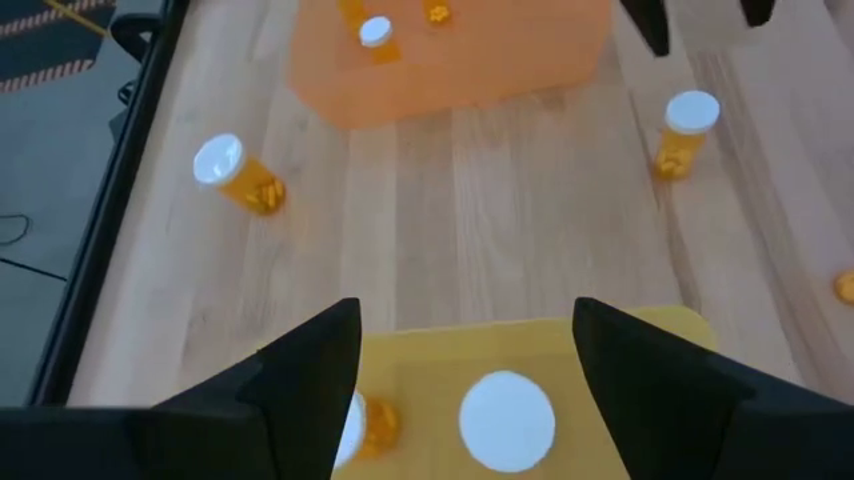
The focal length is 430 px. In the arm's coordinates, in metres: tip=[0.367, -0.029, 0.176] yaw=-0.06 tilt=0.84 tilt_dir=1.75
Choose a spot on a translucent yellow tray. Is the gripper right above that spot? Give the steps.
Translucent yellow tray: pixel (683, 324)
Spot straight below the gripper: (515, 385)
Gap right in the picture ≈ 0.081 m
Gap up in the picture ≈ 0.024 m
Picture right, in the arm's axes = (cos(yaw), sin(yaw)) = (cos(-0.06), sin(-0.06)) = (0.998, -0.060)
Picture up, in the arm's axes = (-sin(yaw), cos(yaw)) = (0.060, 0.998)
Move = gap right · picture right + gap up · picture up = 0.081 · (0.998, -0.060) + 0.024 · (0.060, 0.998) = (0.082, 0.019) m
Goal = tip + move = (0.367, -0.029) + (0.082, 0.019) = (0.449, -0.010) m
Length of the move = √(0.082² + 0.019²) = 0.084 m
Lined up (within 0.02 m)? 0.084 ≥ 0.02, so no
